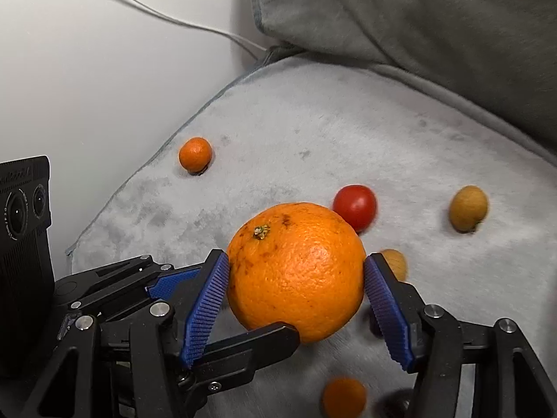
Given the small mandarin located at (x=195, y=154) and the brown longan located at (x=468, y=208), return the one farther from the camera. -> the small mandarin
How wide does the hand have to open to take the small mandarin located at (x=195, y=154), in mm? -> 38 mm
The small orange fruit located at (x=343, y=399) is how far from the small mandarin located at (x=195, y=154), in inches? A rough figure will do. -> 10 in
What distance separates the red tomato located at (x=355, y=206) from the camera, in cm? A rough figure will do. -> 18 cm
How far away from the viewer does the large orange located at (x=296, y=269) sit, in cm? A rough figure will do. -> 10 cm
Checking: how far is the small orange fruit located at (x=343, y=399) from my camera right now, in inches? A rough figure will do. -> 4 in
